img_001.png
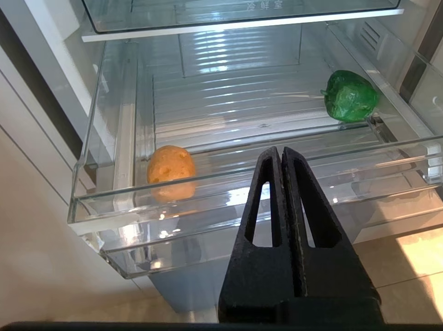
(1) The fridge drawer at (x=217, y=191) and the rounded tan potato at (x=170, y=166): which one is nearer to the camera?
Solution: fridge drawer
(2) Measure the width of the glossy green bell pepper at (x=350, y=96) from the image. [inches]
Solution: 3
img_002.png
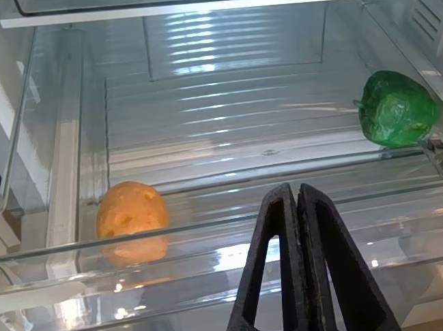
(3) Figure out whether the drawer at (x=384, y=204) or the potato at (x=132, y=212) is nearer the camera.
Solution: drawer
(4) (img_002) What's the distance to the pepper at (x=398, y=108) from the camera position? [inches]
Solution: 18
